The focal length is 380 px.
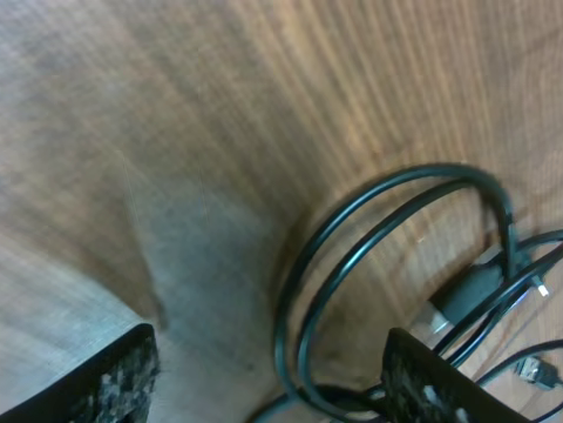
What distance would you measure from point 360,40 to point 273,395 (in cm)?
12.3

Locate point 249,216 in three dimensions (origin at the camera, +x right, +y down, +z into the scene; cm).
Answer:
(-0.8, 0.1, 9.8)

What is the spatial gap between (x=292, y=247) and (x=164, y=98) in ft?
0.175

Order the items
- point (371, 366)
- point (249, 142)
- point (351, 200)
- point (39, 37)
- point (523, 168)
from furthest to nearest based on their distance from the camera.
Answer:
point (371, 366) → point (523, 168) → point (351, 200) → point (249, 142) → point (39, 37)

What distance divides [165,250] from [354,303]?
0.070 m

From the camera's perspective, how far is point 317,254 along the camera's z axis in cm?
11.3

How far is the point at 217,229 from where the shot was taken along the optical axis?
0.096 meters

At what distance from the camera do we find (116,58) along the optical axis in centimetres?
6.9

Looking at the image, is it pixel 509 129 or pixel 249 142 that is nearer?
pixel 249 142

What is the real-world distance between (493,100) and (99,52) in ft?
0.336

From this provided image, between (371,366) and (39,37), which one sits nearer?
(39,37)

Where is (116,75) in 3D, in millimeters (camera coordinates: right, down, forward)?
(-31, -25, 70)

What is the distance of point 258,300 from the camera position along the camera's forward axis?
11.4 centimetres

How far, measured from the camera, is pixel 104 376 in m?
0.066

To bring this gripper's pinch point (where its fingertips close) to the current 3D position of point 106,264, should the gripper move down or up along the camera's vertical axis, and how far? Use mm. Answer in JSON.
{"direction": "up", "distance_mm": 21}

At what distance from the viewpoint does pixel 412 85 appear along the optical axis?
0.096 metres

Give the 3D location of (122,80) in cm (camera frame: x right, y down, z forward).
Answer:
(-3.0, -2.5, 7.1)

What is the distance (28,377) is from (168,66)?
87mm

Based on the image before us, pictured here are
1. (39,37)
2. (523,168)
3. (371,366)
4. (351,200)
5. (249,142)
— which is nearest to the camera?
(39,37)

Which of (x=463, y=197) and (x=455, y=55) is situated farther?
(x=463, y=197)

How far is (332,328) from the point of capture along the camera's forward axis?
0.135 meters

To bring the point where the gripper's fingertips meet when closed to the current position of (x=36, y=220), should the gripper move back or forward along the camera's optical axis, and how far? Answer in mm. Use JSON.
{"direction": "back", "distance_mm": 17}

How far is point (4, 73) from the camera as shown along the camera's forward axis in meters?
0.064

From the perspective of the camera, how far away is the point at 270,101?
8.4cm

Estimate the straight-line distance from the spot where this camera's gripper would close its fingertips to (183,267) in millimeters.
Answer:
30

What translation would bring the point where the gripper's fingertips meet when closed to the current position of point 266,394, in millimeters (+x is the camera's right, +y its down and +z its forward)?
(-3, 34, 45)
